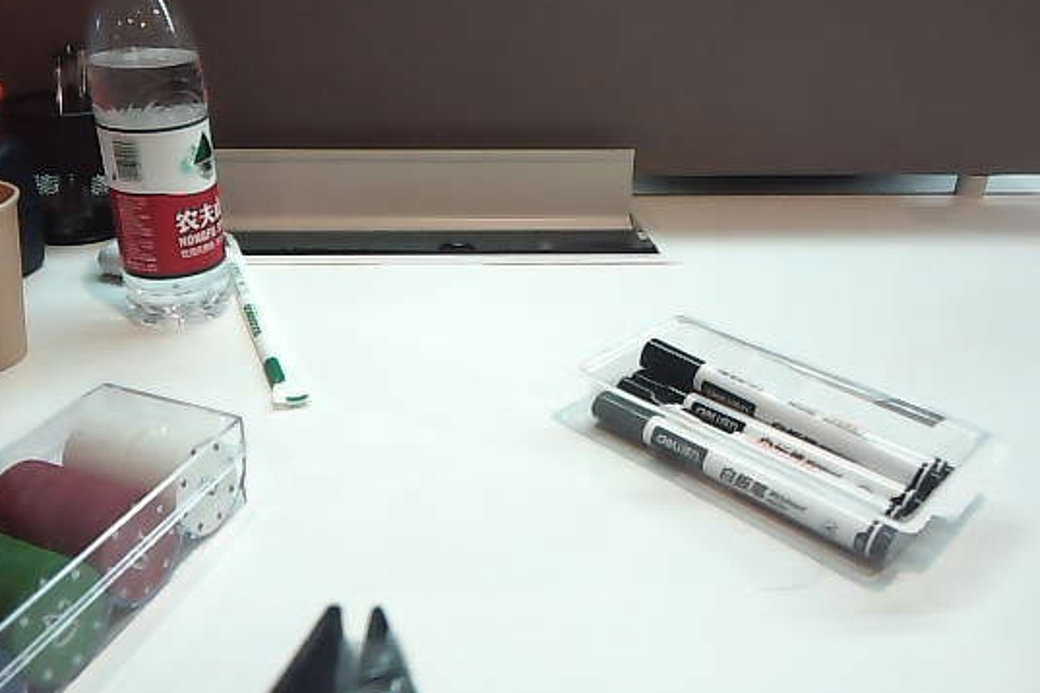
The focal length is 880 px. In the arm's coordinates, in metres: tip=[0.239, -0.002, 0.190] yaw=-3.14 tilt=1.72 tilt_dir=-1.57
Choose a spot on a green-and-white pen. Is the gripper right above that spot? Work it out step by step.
Green-and-white pen: pixel (262, 343)
Spot straight below the gripper: below the picture
Gap right in the picture ≈ -0.099 m
Gap up in the picture ≈ 0.388 m
Picture right, in the arm's axes = (cos(yaw), sin(yaw)) = (cos(-3.14), sin(-3.14)) = (-1.000, -0.002)
Picture up, in the arm's axes = (-sin(yaw), cos(yaw)) = (0.002, -1.000)
Move = gap right × picture right + gap up × picture up = -0.099 × (-1.000, -0.002) + 0.388 × (0.002, -1.000) = (0.100, -0.388) m
Goal = tip + move = (0.239, -0.002) + (0.100, -0.388) = (0.339, -0.390) m
Length of the move = √(0.100² + (-0.388)²) = 0.401 m
Lined up (within 0.02 m)? 0.401 ≥ 0.02, so no
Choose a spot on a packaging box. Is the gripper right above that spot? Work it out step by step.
Packaging box: pixel (959, 446)
Spot straight below the gripper: below the picture
Gap right in the picture ≈ 0.228 m
Gap up in the picture ≈ 0.260 m
Picture right, in the arm's axes = (cos(yaw), sin(yaw)) = (cos(-3.14), sin(-3.14)) = (-1.000, -0.002)
Picture up, in the arm's axes = (-sin(yaw), cos(yaw)) = (0.002, -1.000)
Move = gap right × picture right + gap up × picture up = 0.228 × (-1.000, -0.002) + 0.260 × (0.002, -1.000) = (-0.227, -0.260) m
Goal = tip + move = (0.239, -0.002) + (-0.227, -0.260) = (0.012, -0.262) m
Length of the move = √((-0.227)² + (-0.260)²) = 0.345 m
Lined up (within 0.02 m)? 0.345 ≥ 0.02, so no
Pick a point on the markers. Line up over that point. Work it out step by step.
Markers: pixel (769, 446)
Spot straight below the gripper: below the picture
Gap right in the picture ≈ 0.152 m
Gap up in the picture ≈ 0.274 m
Picture right, in the arm's axes = (cos(yaw), sin(yaw)) = (cos(-3.14), sin(-3.14)) = (-1.000, -0.002)
Picture up, in the arm's axes = (-sin(yaw), cos(yaw)) = (0.002, -1.000)
Move = gap right × picture right + gap up × picture up = 0.152 × (-1.000, -0.002) + 0.274 × (0.002, -1.000) = (-0.151, -0.274) m
Goal = tip + move = (0.239, -0.002) + (-0.151, -0.274) = (0.088, -0.276) m
Length of the move = √((-0.151)² + (-0.274)²) = 0.313 m
Lined up to begin with (within 0.02 m)? 0.313 ≥ 0.02, so no
